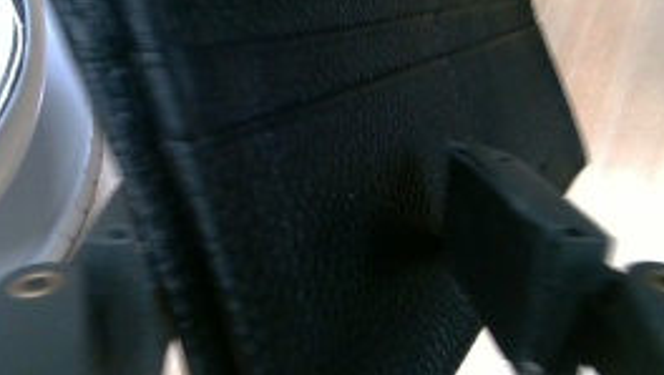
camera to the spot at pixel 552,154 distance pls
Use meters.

0.208 meters

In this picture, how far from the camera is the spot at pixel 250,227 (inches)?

2.9 inches

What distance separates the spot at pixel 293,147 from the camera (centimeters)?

8.1 centimeters

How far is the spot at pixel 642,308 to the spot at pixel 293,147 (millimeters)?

47 millimeters

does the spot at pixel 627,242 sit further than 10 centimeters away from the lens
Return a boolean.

True

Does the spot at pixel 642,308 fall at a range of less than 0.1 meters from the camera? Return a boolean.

True

